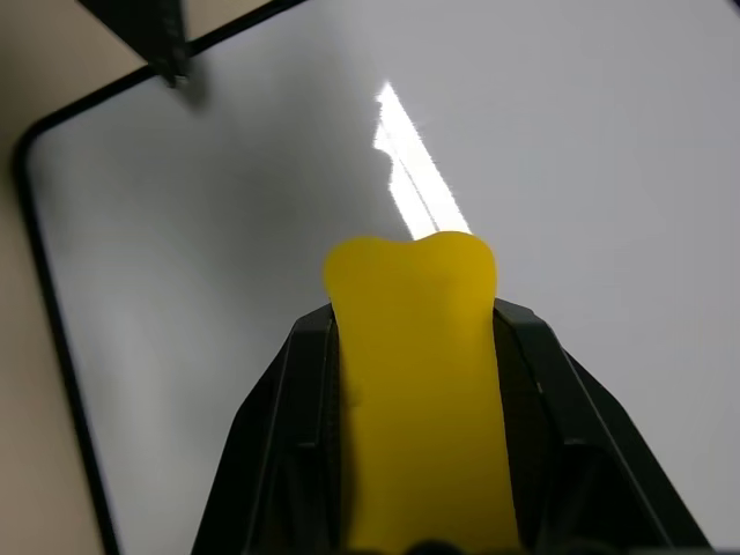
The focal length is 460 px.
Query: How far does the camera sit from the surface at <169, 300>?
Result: 4.9 inches
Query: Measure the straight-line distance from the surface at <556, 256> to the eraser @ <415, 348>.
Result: 2.3 inches
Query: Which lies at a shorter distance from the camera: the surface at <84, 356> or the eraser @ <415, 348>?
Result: the eraser @ <415, 348>
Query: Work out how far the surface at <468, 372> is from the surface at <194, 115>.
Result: 4.2 inches
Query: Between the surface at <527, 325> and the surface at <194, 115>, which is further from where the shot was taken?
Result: the surface at <194, 115>
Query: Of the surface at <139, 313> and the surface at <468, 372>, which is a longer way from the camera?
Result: the surface at <139, 313>
